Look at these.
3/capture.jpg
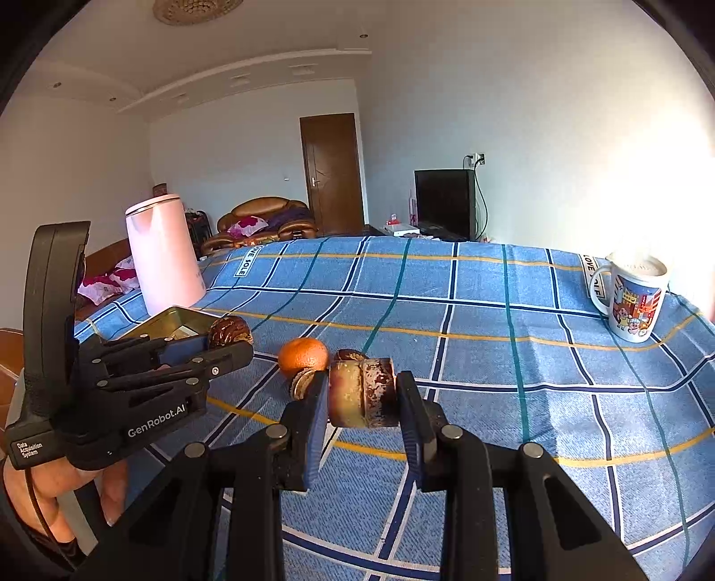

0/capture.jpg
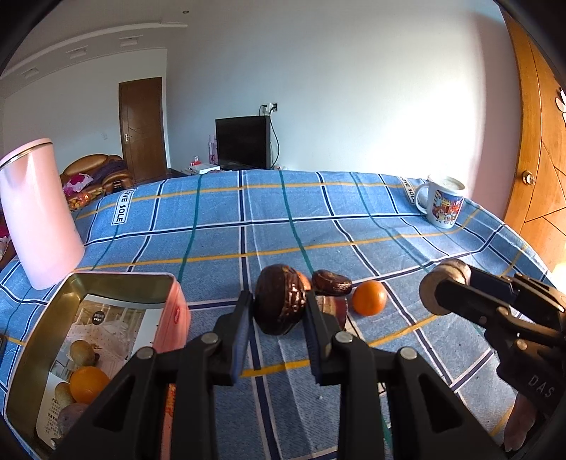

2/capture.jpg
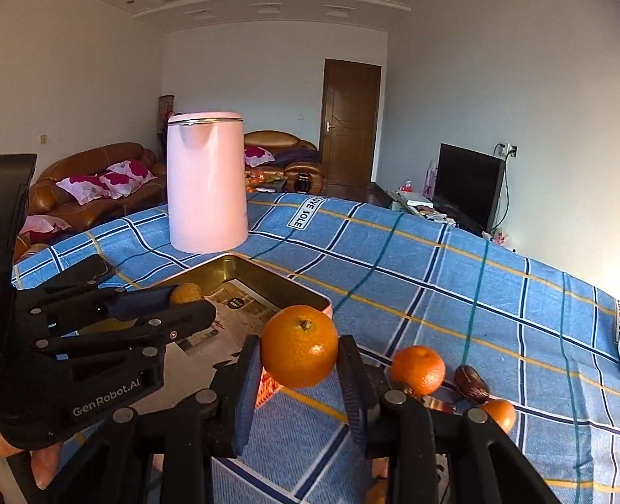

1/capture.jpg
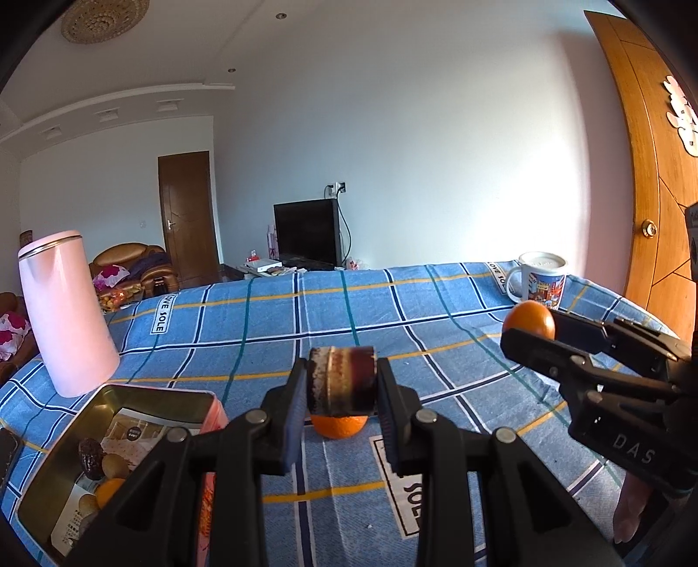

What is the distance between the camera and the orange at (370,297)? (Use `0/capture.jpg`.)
Somewhere near 7.1 inches.

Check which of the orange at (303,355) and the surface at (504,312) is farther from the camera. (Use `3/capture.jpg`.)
Probably the surface at (504,312).

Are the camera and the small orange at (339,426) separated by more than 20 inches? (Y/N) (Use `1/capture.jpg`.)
N

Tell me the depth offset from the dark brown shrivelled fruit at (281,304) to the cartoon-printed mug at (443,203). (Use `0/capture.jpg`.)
The cartoon-printed mug at (443,203) is farther by 9.2 inches.

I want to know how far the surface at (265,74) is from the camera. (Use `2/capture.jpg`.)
It's roughly 139.8 inches from the lens.

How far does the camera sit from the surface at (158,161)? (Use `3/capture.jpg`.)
It's about 119.7 inches away.

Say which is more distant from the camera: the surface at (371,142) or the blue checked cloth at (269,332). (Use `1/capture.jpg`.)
That's the surface at (371,142).

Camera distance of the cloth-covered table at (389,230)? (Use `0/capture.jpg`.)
The camera is 13.1 inches from the cloth-covered table at (389,230).

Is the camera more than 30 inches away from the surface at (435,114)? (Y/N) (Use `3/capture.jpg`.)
Y

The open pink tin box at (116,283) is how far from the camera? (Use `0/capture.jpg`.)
About 6.8 inches.

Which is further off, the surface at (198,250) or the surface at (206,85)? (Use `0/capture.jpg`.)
I think the surface at (206,85).

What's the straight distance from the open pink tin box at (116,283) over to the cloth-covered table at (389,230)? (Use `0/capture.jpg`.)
About 15.4 inches apart.

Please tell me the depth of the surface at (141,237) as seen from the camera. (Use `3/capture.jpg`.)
I'd estimate 13.9 inches.

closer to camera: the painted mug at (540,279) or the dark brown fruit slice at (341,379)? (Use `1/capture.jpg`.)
The dark brown fruit slice is in front.

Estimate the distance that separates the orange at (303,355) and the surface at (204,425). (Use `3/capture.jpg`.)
About 4.4 inches apart.

